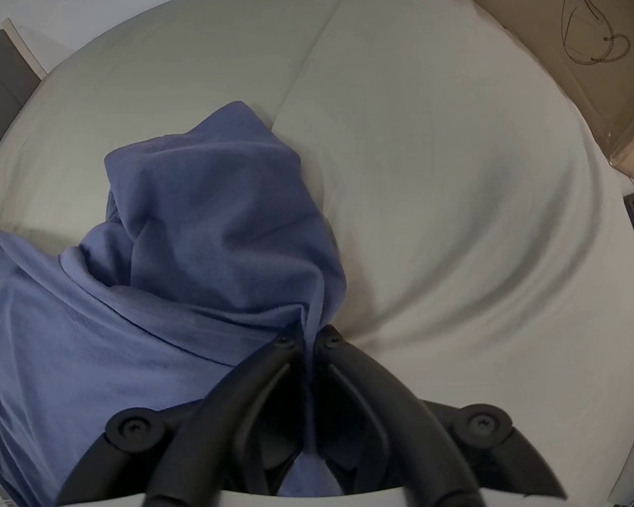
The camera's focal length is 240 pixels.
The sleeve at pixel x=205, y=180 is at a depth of 4.2 inches.
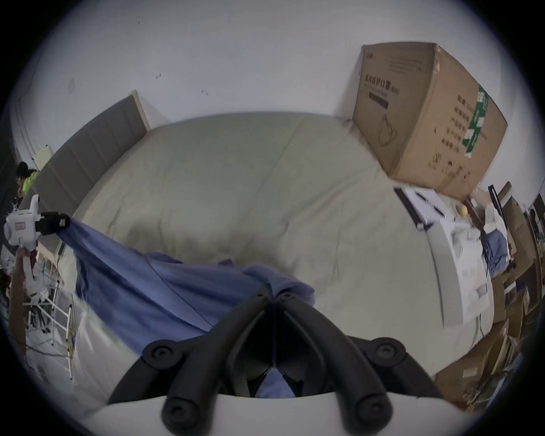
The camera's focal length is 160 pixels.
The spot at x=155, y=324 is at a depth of 7.4 inches.
